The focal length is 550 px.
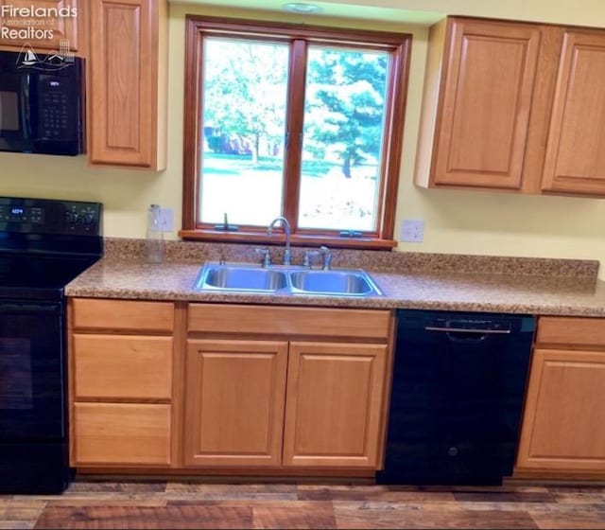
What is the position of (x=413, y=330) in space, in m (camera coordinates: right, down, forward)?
(0.46, 0.27, 2.28)

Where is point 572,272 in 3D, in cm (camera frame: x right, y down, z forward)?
(140, 4, 287)

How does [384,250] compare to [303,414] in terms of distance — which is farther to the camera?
[384,250]

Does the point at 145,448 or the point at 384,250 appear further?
the point at 384,250

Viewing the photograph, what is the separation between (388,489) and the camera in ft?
8.09

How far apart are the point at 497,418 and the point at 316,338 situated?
0.87 metres

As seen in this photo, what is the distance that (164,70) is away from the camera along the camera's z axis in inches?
99.1

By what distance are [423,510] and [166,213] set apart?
1783 mm

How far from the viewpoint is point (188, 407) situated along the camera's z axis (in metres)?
2.31

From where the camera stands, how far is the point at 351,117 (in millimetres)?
2756

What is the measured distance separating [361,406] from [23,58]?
1.99 m

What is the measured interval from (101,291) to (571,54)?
220 cm

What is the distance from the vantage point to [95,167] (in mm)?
2596

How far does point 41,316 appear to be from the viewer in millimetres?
2129

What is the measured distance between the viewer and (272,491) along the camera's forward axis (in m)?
2.42

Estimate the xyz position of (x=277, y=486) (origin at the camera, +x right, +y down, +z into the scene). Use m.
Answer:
(-0.11, 0.98, 2.46)

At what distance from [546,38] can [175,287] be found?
189cm

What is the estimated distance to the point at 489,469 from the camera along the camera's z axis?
8.05ft

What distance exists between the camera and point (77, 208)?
2604 mm

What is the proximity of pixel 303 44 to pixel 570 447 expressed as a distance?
2.19 meters

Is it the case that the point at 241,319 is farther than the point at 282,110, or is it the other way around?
the point at 282,110
